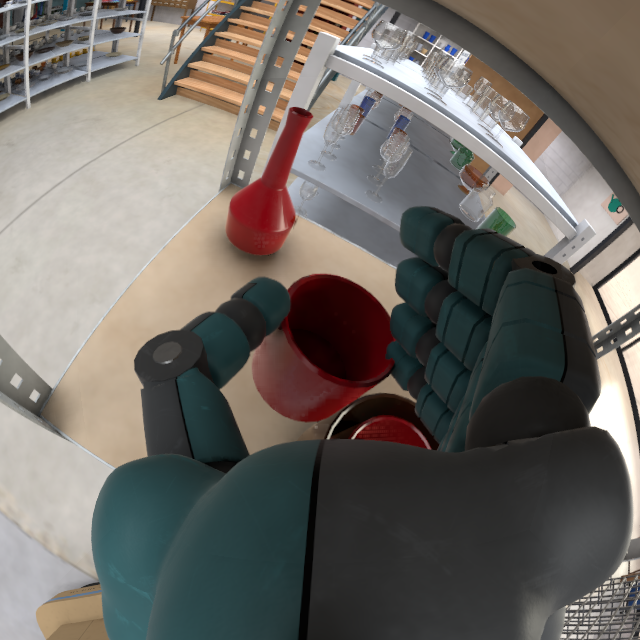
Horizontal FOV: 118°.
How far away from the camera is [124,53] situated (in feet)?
9.64

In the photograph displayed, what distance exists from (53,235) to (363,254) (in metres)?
1.81

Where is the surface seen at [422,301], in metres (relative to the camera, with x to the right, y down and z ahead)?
(0.049, -0.009, 0.143)

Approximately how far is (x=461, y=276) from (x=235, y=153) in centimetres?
43.8

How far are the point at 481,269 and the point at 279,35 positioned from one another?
1.328 feet

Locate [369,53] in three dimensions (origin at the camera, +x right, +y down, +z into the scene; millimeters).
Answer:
(175, -942, 801)

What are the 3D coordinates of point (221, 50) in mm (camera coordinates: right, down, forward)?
(-1088, -2978, 2385)

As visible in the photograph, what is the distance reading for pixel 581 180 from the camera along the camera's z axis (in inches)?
209.55

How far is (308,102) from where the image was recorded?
0.65 metres

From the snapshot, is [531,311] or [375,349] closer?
[531,311]

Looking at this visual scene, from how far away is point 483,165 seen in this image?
4.90 metres

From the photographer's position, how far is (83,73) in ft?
6.64

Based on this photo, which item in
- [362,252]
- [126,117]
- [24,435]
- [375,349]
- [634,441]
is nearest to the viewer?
[375,349]

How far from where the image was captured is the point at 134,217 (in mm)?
1553

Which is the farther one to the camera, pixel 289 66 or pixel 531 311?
pixel 289 66

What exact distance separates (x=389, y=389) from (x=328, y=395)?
23.5 cm

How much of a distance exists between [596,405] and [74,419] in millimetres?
4646

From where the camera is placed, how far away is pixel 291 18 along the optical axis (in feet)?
0.84

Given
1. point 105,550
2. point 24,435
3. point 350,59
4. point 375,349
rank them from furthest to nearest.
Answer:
point 24,435 → point 350,59 → point 375,349 → point 105,550

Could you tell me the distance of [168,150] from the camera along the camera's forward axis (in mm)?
1980

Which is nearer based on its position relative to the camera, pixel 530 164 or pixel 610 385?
pixel 530 164

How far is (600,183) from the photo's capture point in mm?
4639

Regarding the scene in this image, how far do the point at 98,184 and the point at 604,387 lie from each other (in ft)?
20.32
